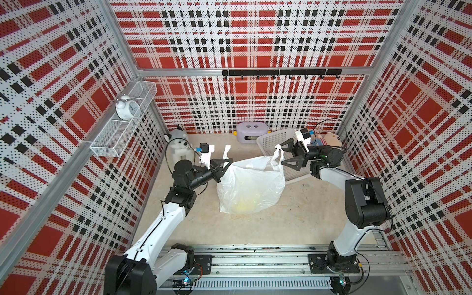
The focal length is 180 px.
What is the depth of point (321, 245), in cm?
82.3
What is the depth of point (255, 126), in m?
1.151
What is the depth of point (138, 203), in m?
0.936
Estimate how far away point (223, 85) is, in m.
0.998
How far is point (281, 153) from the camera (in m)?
0.693
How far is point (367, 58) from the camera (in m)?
0.886
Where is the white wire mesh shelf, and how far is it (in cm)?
(128, 112), 71.2 cm
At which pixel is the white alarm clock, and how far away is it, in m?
(126, 109), 0.709 m
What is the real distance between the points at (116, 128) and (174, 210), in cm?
46.4
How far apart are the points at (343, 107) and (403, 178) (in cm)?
52.2
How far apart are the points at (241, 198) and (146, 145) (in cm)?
63.2
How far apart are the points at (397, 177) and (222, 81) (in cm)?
95.9
